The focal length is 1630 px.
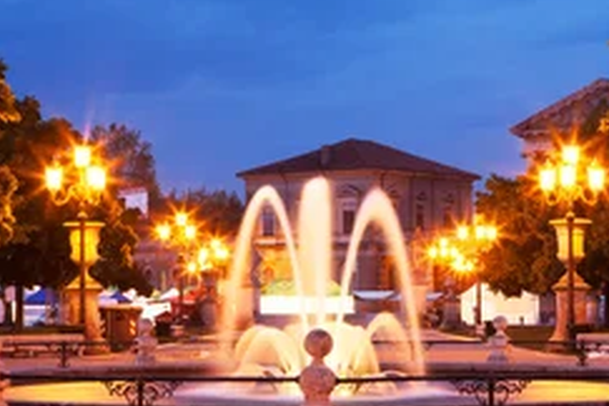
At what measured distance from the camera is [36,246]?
5791cm

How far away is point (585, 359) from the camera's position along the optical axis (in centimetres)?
3613

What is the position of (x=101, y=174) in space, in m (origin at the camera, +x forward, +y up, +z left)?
(38.09, 0.67, 4.74)

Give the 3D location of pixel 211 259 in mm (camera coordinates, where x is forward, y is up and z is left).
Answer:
(79487, -2750, 4521)

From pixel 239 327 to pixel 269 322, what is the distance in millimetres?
15740

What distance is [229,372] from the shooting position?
32.6m

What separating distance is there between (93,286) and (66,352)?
3705 mm

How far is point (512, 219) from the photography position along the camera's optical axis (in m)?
70.4

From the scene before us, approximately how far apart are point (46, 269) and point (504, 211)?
72.9ft

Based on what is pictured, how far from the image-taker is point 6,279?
60.1m

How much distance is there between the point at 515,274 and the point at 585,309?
3.36 metres

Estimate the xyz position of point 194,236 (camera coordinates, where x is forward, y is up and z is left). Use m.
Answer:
(71.41, -1.48, 4.83)

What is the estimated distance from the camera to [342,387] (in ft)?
88.1

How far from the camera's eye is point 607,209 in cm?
5878

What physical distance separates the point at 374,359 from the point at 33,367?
8.77 m

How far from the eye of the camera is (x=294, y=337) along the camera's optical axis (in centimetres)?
3194

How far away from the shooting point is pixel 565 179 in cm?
3717

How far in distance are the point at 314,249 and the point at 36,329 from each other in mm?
14604
